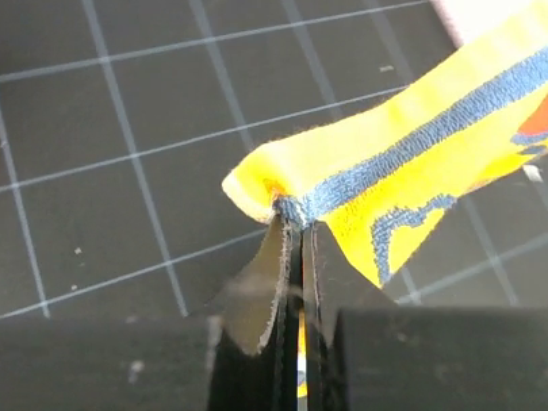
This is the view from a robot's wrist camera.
Am I right that pixel (361, 279) is closer to the camera than pixel (158, 160), or not?

yes

hey which is further back, pixel (322, 306) or pixel (145, 261)
Reply in plain English.

Pixel (145, 261) is further away.

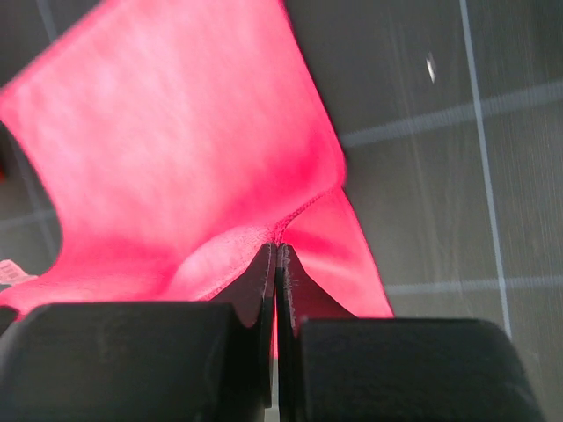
Am I right that pixel (25, 237) is closer to the camera than pixel (170, 217), or not?

no

hey which is further back, pixel (224, 176) or pixel (82, 98)
Reply in plain English.

Pixel (82, 98) is further away.

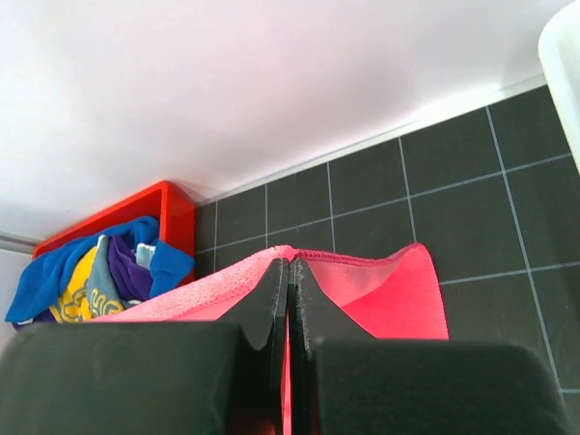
Am I right that pixel (330, 245) is closer to the camera than pixel (511, 291), or not?

no

hey which is further back, pixel (140, 167) or pixel (41, 375)
Reply in plain English.

Pixel (140, 167) is further away.

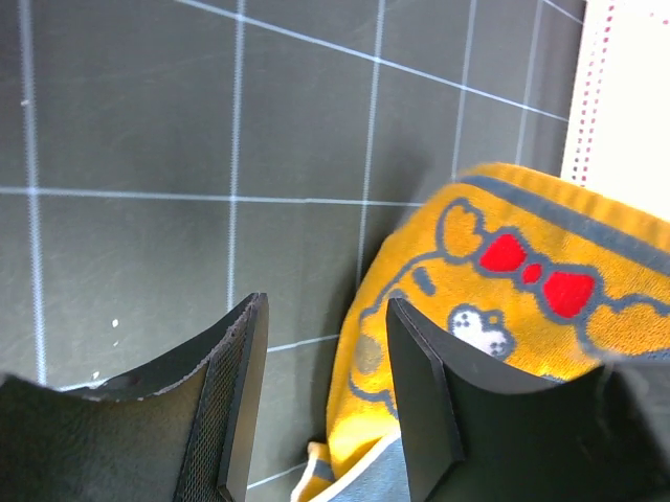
Am I right that pixel (635, 261) is closer to the camera than pixel (516, 296), or not?

yes

hey which is further back, pixel (566, 249) or pixel (434, 107)
Reply in plain English.

Pixel (434, 107) is further away.

